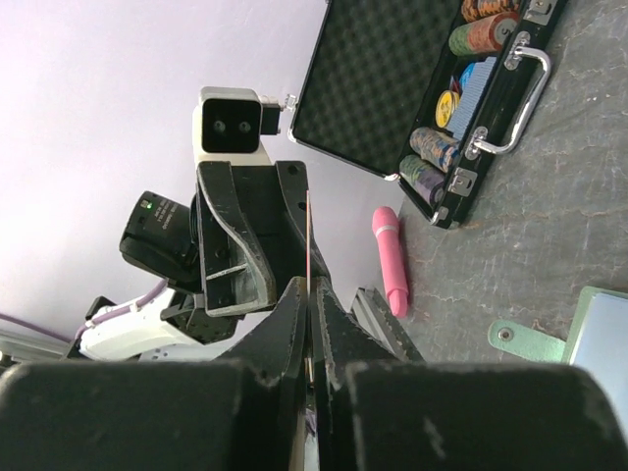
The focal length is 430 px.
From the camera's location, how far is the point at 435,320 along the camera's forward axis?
491mm

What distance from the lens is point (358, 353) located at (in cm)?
8.1

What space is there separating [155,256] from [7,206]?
24.42 inches

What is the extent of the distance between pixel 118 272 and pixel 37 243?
15.5 cm

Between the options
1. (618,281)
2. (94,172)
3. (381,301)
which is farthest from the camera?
(94,172)

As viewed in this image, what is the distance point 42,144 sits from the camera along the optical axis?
2.485ft

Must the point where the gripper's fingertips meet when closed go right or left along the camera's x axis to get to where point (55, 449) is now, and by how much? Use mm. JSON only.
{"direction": "left", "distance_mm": 17}

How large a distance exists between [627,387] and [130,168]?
30.52 inches

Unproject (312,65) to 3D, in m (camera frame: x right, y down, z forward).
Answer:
(-0.002, -0.285, 0.709)

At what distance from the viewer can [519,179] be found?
0.404 metres

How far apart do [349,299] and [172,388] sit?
33.22 inches

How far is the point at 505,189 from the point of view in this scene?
42.2 cm

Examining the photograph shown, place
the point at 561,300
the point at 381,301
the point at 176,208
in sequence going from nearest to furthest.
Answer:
1. the point at 561,300
2. the point at 176,208
3. the point at 381,301

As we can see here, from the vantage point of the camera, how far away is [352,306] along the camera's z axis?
2.816ft

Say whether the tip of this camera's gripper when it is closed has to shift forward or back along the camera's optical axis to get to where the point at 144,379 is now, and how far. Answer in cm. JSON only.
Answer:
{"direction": "back", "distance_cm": 11.7}

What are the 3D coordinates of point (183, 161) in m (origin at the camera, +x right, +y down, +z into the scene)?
(-0.240, -0.136, 0.779)

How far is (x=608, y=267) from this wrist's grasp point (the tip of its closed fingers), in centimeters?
22.9

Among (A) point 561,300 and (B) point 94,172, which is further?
(B) point 94,172

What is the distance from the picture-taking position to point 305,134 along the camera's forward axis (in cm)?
73.8

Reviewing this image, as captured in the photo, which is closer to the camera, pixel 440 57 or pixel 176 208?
pixel 176 208

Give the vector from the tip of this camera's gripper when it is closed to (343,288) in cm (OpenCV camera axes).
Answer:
(6.2, 9.0, 70.7)

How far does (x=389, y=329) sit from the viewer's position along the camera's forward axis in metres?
0.635

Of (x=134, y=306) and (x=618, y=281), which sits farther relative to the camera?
(x=134, y=306)

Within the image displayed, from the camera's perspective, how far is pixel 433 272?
1.752ft

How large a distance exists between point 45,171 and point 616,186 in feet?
2.790

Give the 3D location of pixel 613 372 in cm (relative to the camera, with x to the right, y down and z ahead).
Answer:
(17.0, 7.8, 23.8)

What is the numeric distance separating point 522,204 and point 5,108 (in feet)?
2.751
